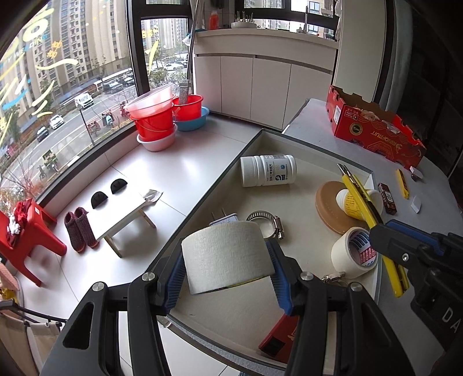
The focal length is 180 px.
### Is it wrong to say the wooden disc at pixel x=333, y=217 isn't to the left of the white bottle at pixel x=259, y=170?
No.

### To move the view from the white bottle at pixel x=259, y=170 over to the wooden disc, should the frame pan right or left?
Right.

